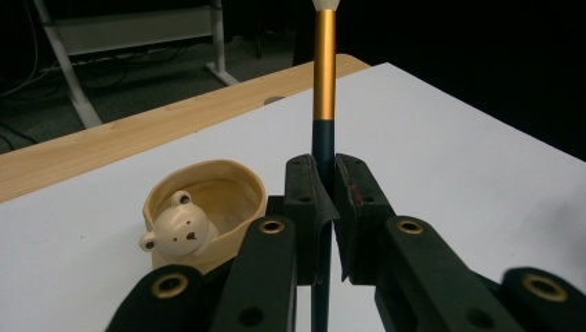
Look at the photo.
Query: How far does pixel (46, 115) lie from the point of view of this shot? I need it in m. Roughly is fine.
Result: 1.4
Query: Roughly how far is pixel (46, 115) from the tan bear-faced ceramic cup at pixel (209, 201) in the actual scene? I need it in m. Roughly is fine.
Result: 1.7
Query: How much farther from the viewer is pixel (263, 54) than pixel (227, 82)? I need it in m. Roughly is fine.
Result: 0.4
